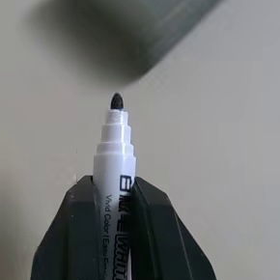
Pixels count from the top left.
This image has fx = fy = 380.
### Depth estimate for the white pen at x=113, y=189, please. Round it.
0.11 m

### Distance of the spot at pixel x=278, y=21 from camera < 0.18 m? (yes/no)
No

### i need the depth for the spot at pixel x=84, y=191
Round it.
0.11 m

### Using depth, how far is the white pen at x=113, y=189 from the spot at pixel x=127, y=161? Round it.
0.01 m

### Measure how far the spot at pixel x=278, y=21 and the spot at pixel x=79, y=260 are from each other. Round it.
0.20 m

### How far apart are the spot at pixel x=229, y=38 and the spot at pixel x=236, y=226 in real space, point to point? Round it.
0.10 m

